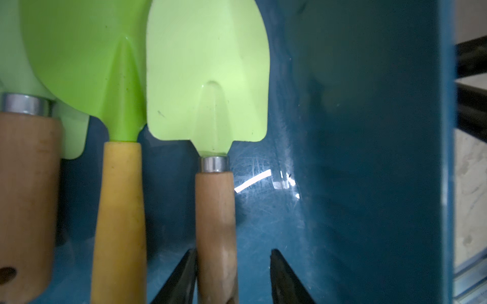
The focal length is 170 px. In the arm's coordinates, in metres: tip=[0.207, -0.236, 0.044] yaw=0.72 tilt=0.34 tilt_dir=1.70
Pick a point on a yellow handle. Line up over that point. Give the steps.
Yellow handle: pixel (121, 218)
Going straight down, the gripper lands at: (236, 243)
Offset right in the image ≈ -0.057 m
Offset up in the image ≈ 0.020 m
Image right, in the arm's axes = (cos(yaw), sin(yaw)) = (cos(0.72), sin(0.72)) = (0.752, 0.659)
Image up, in the arm's axes = (-sin(yaw), cos(yaw)) = (-0.659, 0.752)
Move = offset right × image right + offset up × image up = -0.057 × (0.752, 0.659) + 0.020 × (-0.659, 0.752) = (-0.056, -0.023) m
New position = tip + move = (0.207, -0.236) + (-0.056, -0.023) = (0.151, -0.259) m
Length of the move = √((-0.056)² + (-0.023)²) = 0.061 m
Lined up to begin with (within 0.02 m)? 0.061 ≥ 0.02, so no
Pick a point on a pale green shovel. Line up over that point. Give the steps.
Pale green shovel: pixel (207, 78)
Going straight down, the gripper lands at: (236, 243)
Offset right in the image ≈ -0.013 m
Offset up in the image ≈ 0.086 m
Image right, in the arm's axes = (cos(yaw), sin(yaw)) = (cos(0.72), sin(0.72)) = (0.752, 0.659)
Image up, in the arm's axes = (-sin(yaw), cos(yaw)) = (-0.659, 0.752)
Move = offset right × image right + offset up × image up = -0.013 × (0.752, 0.659) + 0.086 × (-0.659, 0.752) = (-0.066, 0.056) m
New position = tip + move = (0.207, -0.236) + (-0.066, 0.056) = (0.141, -0.180) m
Length of the move = √((-0.066)² + 0.056²) = 0.087 m
Lined up to begin with (within 0.02 m)? 0.087 ≥ 0.02, so no
